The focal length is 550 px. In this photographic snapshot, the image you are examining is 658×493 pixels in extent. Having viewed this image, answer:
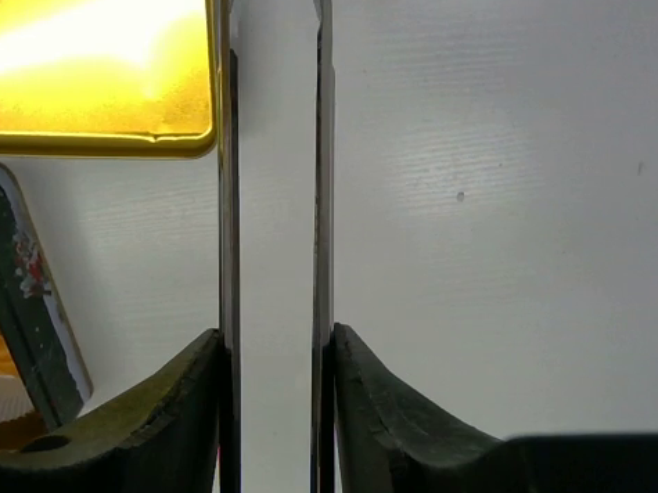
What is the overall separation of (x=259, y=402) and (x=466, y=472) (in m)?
0.336

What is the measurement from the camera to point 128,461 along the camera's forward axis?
61 millimetres

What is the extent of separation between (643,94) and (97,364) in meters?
0.345

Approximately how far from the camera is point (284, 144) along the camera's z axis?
28.1 centimetres

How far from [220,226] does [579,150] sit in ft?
0.628

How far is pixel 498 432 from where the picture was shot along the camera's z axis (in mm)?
372

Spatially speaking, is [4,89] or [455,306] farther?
[455,306]

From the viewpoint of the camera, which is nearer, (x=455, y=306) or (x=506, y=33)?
(x=506, y=33)

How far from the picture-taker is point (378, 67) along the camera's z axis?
0.267 metres

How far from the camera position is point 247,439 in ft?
1.226

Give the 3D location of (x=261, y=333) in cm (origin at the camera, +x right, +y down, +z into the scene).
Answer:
(-4.2, 5.3, 33.4)

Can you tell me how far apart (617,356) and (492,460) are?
356 mm

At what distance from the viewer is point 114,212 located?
0.979 ft

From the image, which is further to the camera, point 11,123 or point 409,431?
point 11,123

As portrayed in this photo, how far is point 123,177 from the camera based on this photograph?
0.289 m

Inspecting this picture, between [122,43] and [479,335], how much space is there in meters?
0.254

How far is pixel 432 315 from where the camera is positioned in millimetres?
329

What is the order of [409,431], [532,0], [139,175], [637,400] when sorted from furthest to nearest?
1. [637,400]
2. [139,175]
3. [532,0]
4. [409,431]

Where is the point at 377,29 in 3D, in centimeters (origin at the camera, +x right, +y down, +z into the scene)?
(2.2, -10.1, 26.0)

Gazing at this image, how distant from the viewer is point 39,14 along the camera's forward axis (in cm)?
24.9

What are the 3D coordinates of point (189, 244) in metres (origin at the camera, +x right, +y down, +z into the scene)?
(-0.080, -0.001, 0.308)

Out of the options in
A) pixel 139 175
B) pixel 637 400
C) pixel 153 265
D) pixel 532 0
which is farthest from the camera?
pixel 637 400

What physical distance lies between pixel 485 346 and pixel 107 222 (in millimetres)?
236
